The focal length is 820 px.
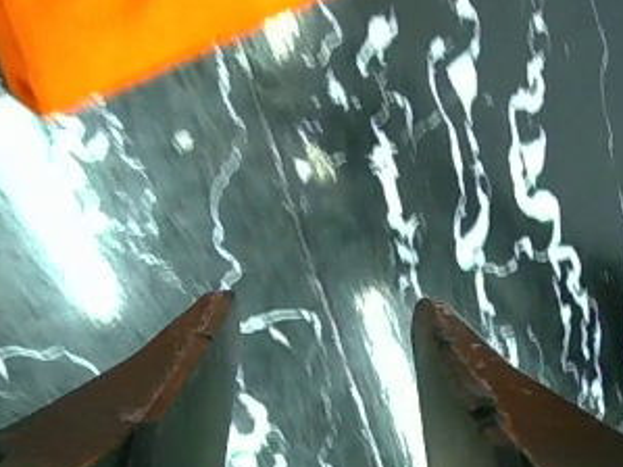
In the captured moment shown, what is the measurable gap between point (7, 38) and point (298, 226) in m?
0.130

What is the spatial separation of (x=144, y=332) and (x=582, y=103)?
0.222 meters

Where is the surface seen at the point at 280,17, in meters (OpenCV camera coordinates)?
(-0.010, -0.071, 0.264)

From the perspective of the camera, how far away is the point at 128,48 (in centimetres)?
21.7

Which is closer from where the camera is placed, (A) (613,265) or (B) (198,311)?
(B) (198,311)

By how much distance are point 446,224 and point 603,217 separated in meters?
0.111

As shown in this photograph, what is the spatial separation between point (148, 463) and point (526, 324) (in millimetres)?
341

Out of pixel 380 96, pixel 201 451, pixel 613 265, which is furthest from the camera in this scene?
pixel 613 265

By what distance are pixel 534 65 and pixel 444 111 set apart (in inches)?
2.05

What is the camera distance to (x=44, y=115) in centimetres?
21.0

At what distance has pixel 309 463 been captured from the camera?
341 millimetres

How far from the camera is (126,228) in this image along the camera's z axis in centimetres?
25.8

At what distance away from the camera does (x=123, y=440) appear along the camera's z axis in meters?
0.079

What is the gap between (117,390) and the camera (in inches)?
3.74

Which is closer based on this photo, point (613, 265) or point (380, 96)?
point (380, 96)

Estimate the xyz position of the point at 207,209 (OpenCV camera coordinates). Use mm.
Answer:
(-35, -8, 273)

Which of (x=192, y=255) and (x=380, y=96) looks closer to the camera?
(x=192, y=255)

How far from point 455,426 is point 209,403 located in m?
0.036

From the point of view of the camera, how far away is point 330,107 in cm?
28.7

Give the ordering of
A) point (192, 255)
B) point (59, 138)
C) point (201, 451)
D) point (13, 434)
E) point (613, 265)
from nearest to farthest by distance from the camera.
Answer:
1. point (13, 434)
2. point (201, 451)
3. point (59, 138)
4. point (192, 255)
5. point (613, 265)

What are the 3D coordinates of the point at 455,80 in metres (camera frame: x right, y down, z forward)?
(0.057, -0.061, 0.317)

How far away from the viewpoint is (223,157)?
0.269 meters

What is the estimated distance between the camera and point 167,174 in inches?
10.23
